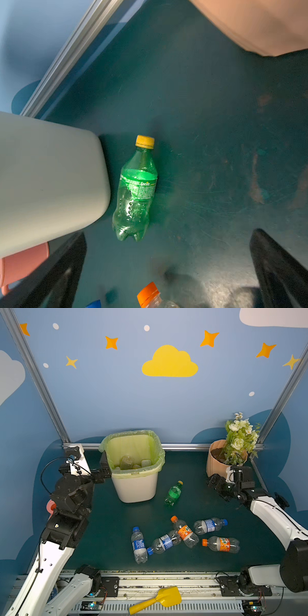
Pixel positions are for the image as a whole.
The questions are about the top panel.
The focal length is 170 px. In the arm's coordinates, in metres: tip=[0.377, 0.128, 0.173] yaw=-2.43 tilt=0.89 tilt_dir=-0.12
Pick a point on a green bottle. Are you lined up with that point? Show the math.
Green bottle: at (135, 192)
Spot straight below the gripper: (242, 199)
Gap right in the picture ≈ -0.141 m
Gap up in the picture ≈ 0.003 m
Picture right, in the arm's axes = (cos(yaw), sin(yaw)) = (cos(-2.43), sin(-2.43)) = (-0.757, -0.653)
Picture up, in the arm's axes = (-sin(yaw), cos(yaw)) = (0.653, -0.757)
Move = gap right × picture right + gap up × picture up = -0.141 × (-0.757, -0.653) + 0.003 × (0.653, -0.757) = (0.109, 0.090) m
New position = tip + move = (0.377, 0.128) + (0.109, 0.090) = (0.486, 0.218) m
Distance to move = √(0.109² + 0.090²) = 0.141 m
Lined up (within 0.02 m)? 0.141 ≥ 0.02, so no
